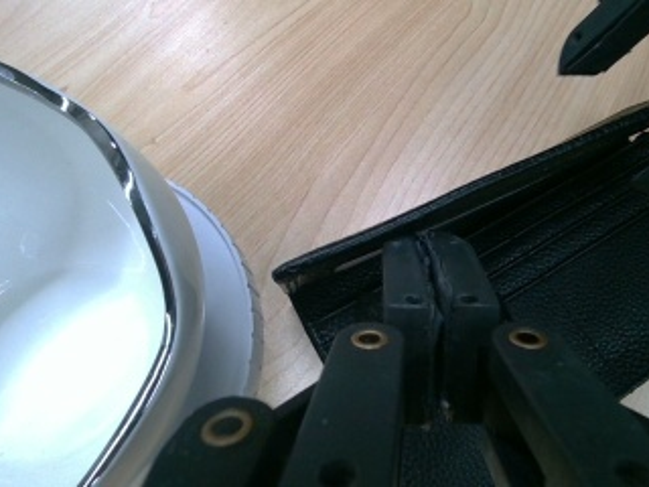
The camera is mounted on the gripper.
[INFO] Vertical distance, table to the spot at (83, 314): 0.019 m
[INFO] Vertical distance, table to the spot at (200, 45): 0.000 m
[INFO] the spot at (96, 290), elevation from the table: 0.020 m
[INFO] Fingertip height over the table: 0.075 m
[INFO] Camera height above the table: 0.181 m
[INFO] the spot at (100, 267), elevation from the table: 0.022 m
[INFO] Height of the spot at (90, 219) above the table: 0.036 m
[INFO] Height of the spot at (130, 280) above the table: 0.022 m
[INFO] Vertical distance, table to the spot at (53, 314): 0.019 m
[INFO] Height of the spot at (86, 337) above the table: 0.018 m
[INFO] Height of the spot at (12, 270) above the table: 0.025 m
